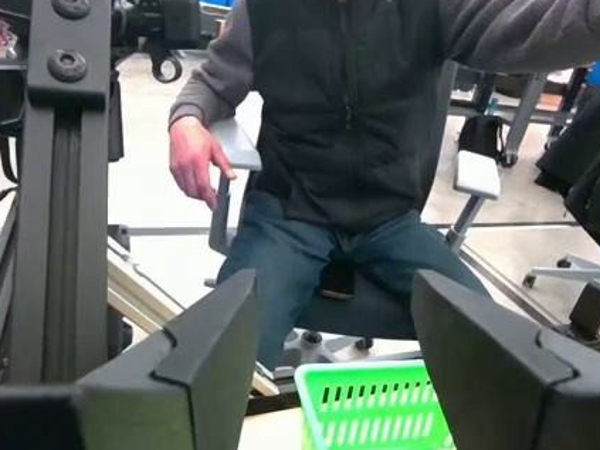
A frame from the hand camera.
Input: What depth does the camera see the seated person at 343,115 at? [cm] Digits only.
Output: 78.2
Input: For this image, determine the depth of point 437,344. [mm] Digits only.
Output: 93
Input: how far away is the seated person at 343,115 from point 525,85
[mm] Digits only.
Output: 3540
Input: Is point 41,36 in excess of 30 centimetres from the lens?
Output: Nope.
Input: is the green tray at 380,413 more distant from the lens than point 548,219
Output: Nope.
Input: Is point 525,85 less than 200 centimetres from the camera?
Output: Nope.
